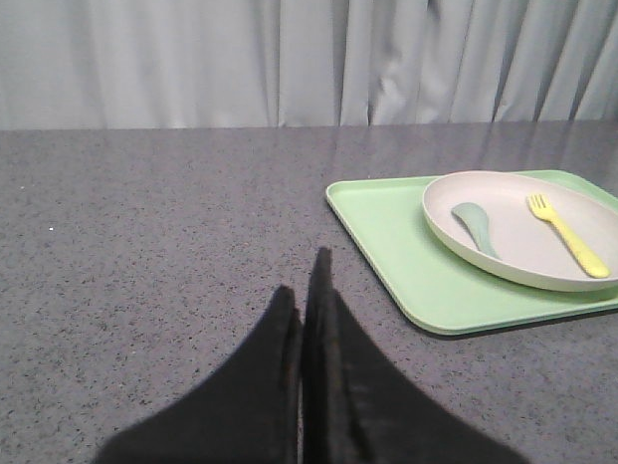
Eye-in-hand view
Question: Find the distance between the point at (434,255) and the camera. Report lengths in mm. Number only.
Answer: 495

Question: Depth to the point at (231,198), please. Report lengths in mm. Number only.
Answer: 572

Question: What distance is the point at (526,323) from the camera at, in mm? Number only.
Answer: 411

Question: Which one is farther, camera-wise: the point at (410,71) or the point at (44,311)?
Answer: point at (410,71)

